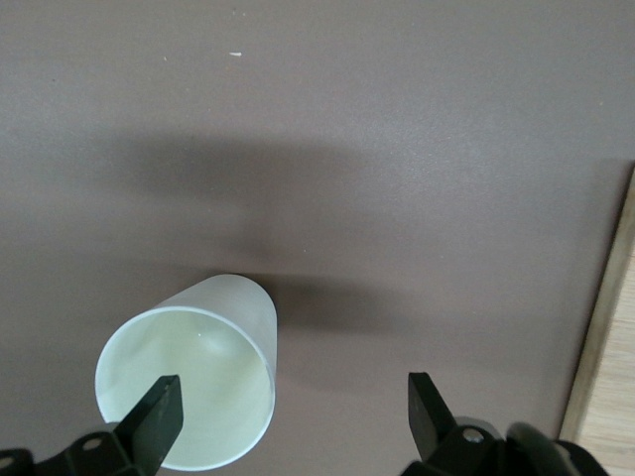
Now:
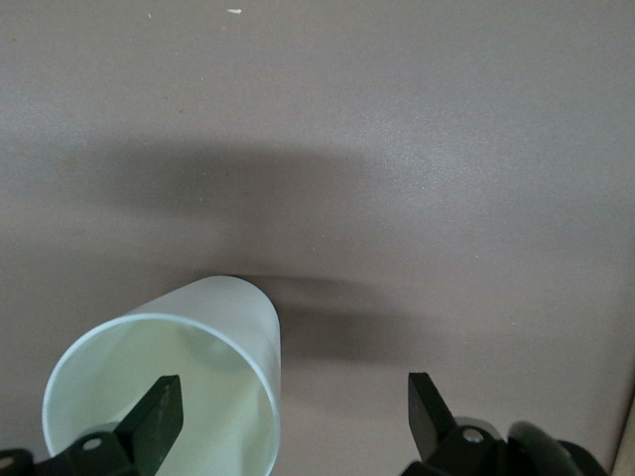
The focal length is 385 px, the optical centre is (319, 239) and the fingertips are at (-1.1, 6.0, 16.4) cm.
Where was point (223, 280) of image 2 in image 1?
[230, 277]
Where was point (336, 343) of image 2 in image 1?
[328, 327]
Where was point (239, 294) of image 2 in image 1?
[244, 289]
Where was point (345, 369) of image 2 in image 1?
[336, 349]
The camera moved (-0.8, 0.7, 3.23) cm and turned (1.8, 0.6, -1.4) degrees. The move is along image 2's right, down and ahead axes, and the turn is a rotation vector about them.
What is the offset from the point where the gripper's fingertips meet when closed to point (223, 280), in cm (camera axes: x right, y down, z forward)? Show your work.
In image 1: (230, 277)
Lens distortion: small
Without the rotation = (230, 277) rotated by (-1.8, -0.6, 1.4) degrees = (224, 287)
Shift in y = 287 - 280 = 7 px, too small to triangulate
Estimated depth ≈ 18.2 cm
Right of the camera = (x - centre x) × depth / focal length = (223 - 319) × 18.2 / 385 = -4.5 cm
Down from the camera = (y - centre y) × depth / focal length = (280 - 239) × 18.2 / 385 = 1.9 cm
From the fingertips = (right, down, depth) - fingertips = (-4.5, 1.9, 18.2) - (-1.1, 6.0, 16.4) = (-3.4, -4.1, 1.8) cm
Between the fingers? no
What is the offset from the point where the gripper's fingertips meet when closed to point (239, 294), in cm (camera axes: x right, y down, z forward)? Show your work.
In image 1: (244, 289)
Lens distortion: small
Without the rotation = (244, 289) rotated by (-1.8, -0.6, 1.4) degrees = (238, 300)
Shift in y = 300 - 294 = 6 px, too small to triangulate
Estimated depth ≈ 16.5 cm
Right of the camera = (x - centre x) × depth / focal length = (239 - 319) × 16.5 / 385 = -3.4 cm
Down from the camera = (y - centre y) × depth / focal length = (294 - 239) × 16.5 / 385 = 2.4 cm
From the fingertips = (right, down, depth) - fingertips = (-3.4, 2.4, 16.5) - (-1.1, 6.0, 16.4) = (-2.3, -3.6, 0.1) cm
Between the fingers? no
